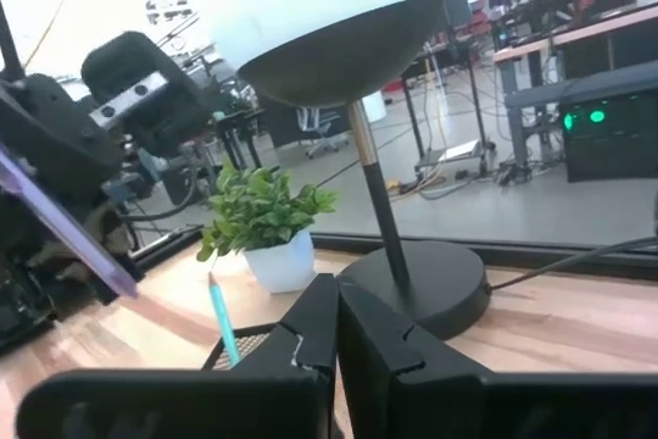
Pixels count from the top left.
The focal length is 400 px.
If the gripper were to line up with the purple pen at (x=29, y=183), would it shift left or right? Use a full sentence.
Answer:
With respect to the fingers, the purple pen at (x=29, y=183) is located on the left.
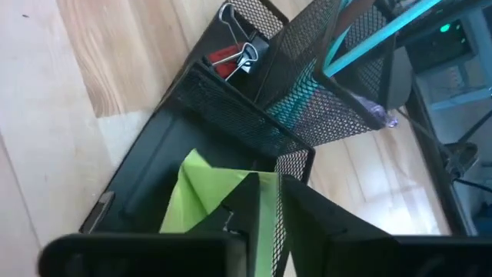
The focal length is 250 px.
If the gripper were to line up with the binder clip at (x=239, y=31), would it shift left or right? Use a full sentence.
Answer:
With respect to the fingers, the binder clip at (x=239, y=31) is located on the left.
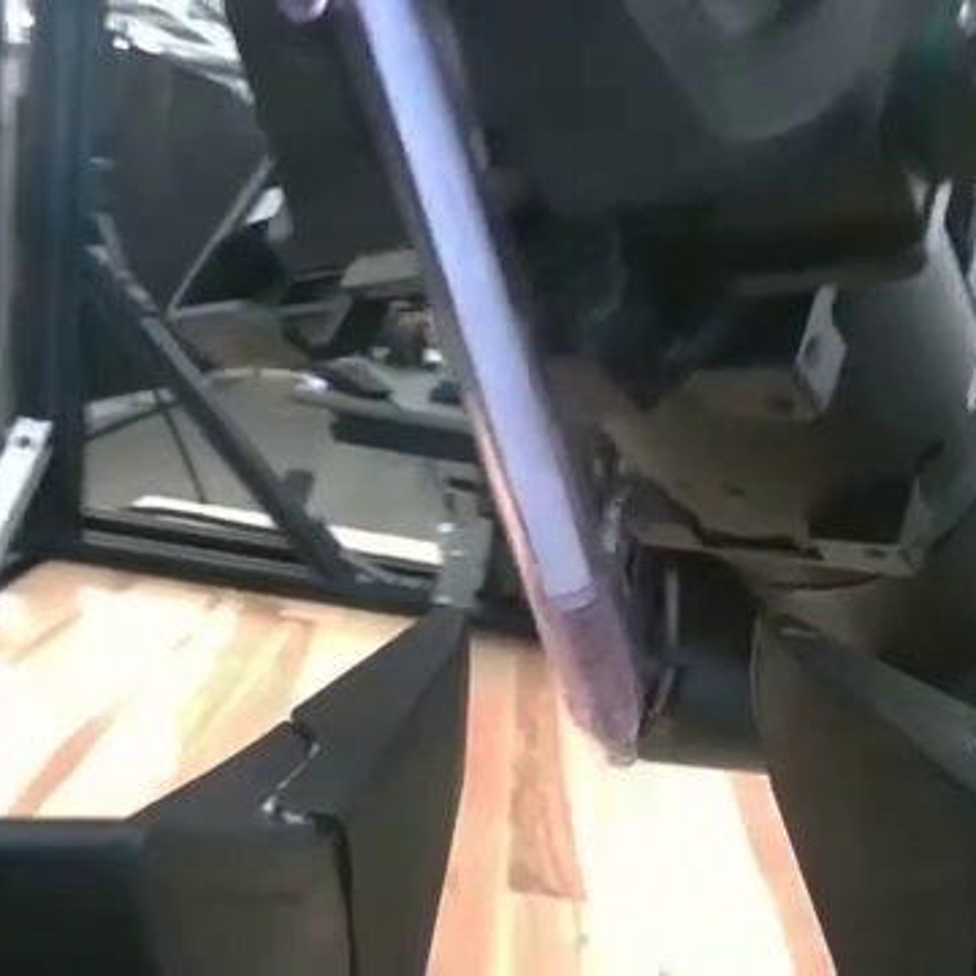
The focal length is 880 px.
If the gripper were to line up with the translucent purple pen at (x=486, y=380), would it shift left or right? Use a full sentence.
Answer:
With respect to the fingers, the translucent purple pen at (x=486, y=380) is located on the left.
